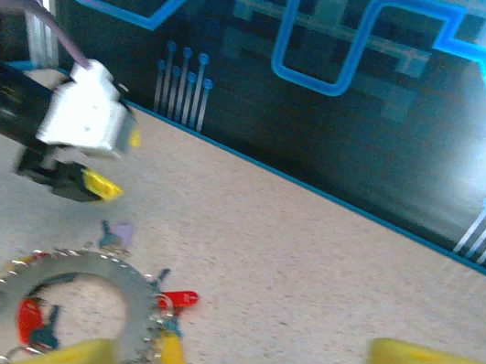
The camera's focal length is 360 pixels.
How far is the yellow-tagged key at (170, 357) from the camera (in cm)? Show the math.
True size ≈ 2.0 cm
Edge pixels: (159, 360), (183, 355)
Size in pixels = sqrt((183 - 159)^2 + (360 - 355)^2) = 25 px
Depth = focal length * true size / size in pixels = 360 * 2.0 / 25 = 28.8 cm
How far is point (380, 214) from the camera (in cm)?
59.9
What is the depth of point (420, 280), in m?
0.468
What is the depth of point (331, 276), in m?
0.432
